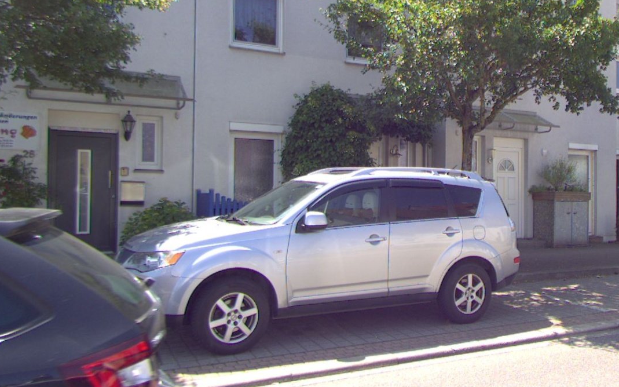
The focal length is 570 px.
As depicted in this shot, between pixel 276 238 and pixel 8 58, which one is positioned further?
pixel 8 58

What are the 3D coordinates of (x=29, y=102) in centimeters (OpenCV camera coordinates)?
(-453, -145, 1029)

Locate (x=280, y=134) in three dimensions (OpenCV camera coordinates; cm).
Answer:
(-55, -115, 1177)

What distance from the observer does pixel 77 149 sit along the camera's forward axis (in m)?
10.7

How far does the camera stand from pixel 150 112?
11.0m

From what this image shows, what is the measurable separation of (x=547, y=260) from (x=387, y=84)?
449cm

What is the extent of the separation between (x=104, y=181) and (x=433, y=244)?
6772 mm

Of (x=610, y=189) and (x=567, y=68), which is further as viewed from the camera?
(x=610, y=189)

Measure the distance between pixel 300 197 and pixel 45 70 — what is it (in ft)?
10.2

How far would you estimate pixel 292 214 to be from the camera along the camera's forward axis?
18.4ft

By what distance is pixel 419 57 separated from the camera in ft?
28.4

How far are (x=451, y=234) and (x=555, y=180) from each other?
839 cm

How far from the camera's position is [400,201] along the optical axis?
6685 millimetres

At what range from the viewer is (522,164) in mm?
13371

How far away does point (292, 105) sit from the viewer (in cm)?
1146

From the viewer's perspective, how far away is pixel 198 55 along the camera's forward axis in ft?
36.7

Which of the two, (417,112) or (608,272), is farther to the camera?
(608,272)

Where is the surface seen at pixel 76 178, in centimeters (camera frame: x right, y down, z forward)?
(-396, -25, 1069)

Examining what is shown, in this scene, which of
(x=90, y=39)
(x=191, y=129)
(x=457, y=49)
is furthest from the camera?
(x=191, y=129)

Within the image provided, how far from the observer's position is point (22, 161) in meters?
10.2

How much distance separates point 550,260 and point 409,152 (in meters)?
4.28

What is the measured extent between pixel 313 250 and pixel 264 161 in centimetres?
649

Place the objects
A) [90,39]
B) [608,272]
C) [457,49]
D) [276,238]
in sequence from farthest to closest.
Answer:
[608,272]
[457,49]
[90,39]
[276,238]
